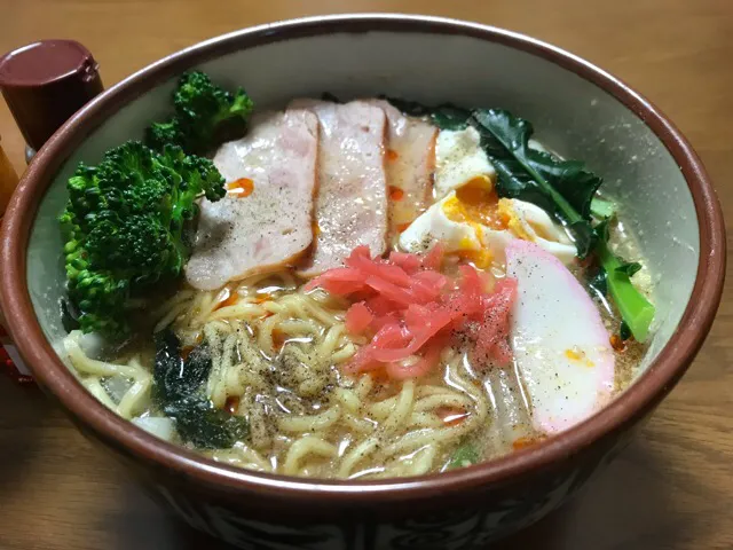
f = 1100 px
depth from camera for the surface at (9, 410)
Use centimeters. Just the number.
30.5
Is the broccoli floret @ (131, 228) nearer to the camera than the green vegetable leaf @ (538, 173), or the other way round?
broccoli floret
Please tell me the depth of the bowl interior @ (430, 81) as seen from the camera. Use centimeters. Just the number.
35.7
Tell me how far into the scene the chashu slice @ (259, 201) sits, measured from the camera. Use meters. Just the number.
0.325
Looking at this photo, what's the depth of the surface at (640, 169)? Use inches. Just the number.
12.4
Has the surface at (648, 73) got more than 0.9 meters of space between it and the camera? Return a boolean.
False
